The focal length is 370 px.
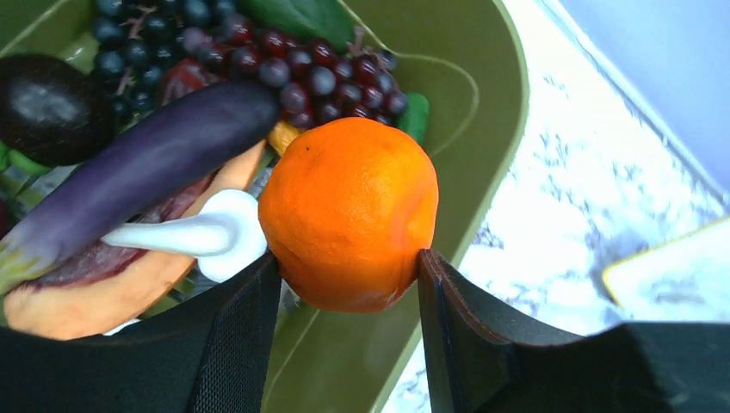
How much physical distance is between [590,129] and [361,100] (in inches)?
17.27

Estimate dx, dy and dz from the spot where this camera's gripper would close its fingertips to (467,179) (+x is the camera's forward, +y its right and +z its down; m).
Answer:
(0.107, 0.075, -0.040)

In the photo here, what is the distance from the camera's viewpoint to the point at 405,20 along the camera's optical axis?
0.936 feet

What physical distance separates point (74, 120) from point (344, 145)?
18.2 centimetres

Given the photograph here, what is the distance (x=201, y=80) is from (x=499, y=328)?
0.27 m

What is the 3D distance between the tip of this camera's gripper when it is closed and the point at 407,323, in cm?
8.6

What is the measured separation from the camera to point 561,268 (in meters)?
0.52

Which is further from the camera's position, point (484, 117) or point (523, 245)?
point (523, 245)

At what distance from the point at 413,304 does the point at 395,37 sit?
21.6 centimetres

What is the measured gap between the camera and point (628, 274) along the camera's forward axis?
20.42 inches

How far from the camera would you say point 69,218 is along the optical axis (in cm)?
20.4

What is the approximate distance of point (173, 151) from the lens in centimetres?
22.2

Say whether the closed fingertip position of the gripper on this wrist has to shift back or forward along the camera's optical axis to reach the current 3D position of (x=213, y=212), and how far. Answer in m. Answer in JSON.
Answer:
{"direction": "forward", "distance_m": 0.099}

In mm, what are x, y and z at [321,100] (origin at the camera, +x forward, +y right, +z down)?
(270, -34, -81)

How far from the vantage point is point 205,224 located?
0.772 ft

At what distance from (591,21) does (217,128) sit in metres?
0.58

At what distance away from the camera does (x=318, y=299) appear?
13.1 centimetres

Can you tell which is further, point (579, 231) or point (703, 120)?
point (703, 120)

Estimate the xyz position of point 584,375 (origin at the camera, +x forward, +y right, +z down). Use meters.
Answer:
(0.043, 0.025, 0.019)

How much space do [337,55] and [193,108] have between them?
0.11 metres

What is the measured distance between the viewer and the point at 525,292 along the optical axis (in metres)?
0.49

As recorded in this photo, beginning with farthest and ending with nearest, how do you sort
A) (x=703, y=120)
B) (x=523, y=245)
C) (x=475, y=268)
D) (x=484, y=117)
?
(x=703, y=120)
(x=523, y=245)
(x=475, y=268)
(x=484, y=117)

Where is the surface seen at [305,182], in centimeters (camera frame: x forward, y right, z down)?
(11.8, -2.0, -0.9)

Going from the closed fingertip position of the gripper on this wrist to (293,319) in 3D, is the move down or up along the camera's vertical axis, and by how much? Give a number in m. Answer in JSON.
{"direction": "down", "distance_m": 0.068}

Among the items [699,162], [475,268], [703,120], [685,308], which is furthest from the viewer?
[699,162]

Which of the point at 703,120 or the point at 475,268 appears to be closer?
the point at 475,268

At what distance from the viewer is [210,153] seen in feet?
0.76
